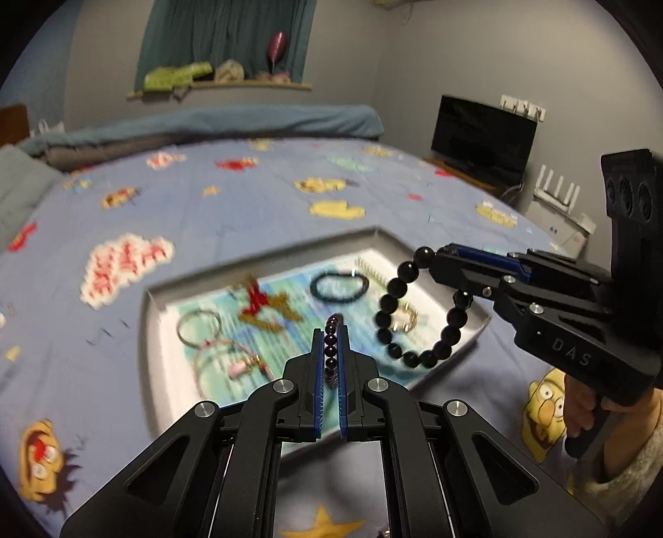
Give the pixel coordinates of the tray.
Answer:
(153, 331)

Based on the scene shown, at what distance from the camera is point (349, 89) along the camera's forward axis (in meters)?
1.993

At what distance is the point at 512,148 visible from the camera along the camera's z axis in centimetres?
103.7

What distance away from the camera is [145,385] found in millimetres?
136

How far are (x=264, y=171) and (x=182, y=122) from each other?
591mm

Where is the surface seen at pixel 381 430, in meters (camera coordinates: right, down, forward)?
(0.015, 0.047, 0.065)

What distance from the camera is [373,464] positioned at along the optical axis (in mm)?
140

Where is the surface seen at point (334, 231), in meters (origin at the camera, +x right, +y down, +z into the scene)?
(0.004, -0.063, 0.381)

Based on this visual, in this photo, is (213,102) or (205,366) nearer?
(205,366)

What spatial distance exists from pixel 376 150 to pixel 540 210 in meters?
0.910

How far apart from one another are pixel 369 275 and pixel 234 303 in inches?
6.22

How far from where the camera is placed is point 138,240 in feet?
1.017

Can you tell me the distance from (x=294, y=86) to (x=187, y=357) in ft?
7.769

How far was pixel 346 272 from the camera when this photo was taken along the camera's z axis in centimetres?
30.3

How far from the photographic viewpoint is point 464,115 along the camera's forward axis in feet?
4.057

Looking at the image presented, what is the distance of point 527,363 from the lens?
0.675 ft

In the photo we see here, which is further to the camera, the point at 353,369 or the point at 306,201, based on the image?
the point at 306,201

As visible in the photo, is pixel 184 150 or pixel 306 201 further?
pixel 184 150
